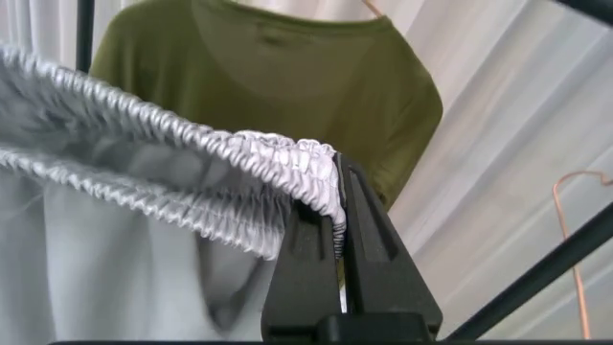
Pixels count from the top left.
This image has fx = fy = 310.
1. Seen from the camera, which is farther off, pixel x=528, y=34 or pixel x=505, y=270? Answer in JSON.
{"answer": "pixel x=505, y=270"}
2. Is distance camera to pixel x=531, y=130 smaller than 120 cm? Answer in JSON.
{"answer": true}
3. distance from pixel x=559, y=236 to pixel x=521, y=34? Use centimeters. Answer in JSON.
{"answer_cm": 57.3}
